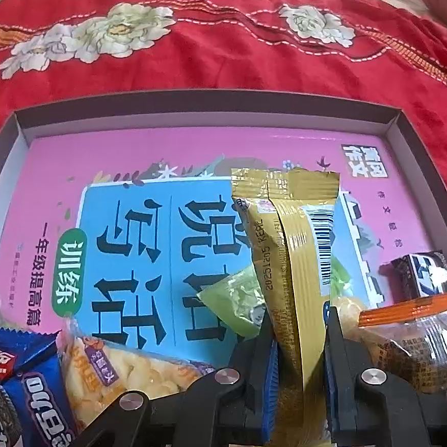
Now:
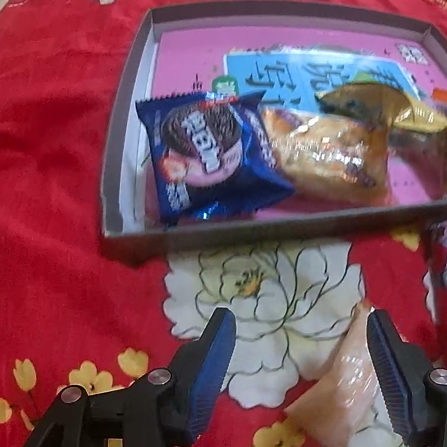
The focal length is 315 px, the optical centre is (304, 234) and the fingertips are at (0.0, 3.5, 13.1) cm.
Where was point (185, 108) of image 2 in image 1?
out of view
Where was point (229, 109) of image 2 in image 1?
[2, 390]
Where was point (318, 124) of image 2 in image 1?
[141, 375]
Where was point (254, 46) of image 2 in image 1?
[126, 170]
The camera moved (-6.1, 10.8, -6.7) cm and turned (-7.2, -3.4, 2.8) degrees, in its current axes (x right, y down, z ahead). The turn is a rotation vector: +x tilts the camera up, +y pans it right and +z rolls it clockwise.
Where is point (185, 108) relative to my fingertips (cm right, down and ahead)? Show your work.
Same point in image 1: out of view, so can't triangulate
Depth by eye ≈ 13.8 cm
Right of the camera ≈ -5.8 cm
Down from the camera ≈ -6.2 cm
From the fingertips = (right, down, depth) − fingertips = (-5.8, -6.2, 13.8) − (0.0, 3.5, 13.1) = (-5.8, -9.7, 0.7) cm
Is that point where the fingertips would close? no
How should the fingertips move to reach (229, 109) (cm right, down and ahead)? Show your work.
Same point in image 1: (2, 390)
Lens distortion: too large to triangulate
Depth by eye ≈ 13.7 cm
Right of the camera ≈ -3.5 cm
Down from the camera ≈ -5.9 cm
From the fingertips = (right, down, depth) − fingertips = (-3.5, -5.9, 13.7) − (0.0, 3.5, 13.1) = (-3.5, -9.4, 0.6) cm
Is that point where the fingertips would close? no
